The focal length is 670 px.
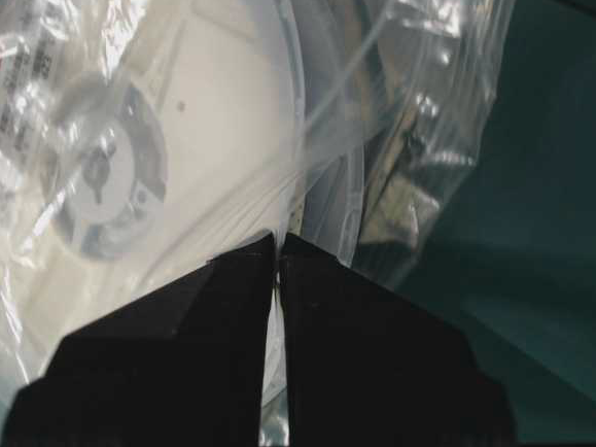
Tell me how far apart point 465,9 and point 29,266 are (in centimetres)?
15.9

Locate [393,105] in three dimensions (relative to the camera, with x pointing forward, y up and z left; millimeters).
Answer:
(171, 30, -24)

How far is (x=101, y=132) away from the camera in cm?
19.9

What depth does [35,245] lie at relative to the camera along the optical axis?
22.1 cm

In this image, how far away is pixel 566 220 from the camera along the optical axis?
139 mm

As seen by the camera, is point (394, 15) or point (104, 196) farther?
point (104, 196)

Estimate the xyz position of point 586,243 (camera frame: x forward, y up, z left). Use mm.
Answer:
(137, -4, -59)

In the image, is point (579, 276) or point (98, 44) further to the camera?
point (98, 44)

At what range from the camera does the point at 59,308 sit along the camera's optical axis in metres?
0.219

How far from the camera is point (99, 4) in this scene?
196 millimetres

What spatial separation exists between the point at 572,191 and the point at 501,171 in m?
0.015

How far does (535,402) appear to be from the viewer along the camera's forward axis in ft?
0.476

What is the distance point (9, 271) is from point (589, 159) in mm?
187

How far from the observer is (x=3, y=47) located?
0.708ft

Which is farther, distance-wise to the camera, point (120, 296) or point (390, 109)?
point (120, 296)

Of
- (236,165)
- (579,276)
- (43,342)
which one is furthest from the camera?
(43,342)

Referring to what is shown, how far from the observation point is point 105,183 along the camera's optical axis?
7.87 inches

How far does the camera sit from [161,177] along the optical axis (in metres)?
0.193

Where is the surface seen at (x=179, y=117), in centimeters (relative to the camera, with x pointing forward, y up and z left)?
(18.9, 3.0, 3.3)

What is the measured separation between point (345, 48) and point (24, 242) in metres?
0.127

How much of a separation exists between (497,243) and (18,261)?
160 millimetres

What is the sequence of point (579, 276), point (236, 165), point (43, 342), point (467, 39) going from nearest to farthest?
point (579, 276) → point (467, 39) → point (236, 165) → point (43, 342)
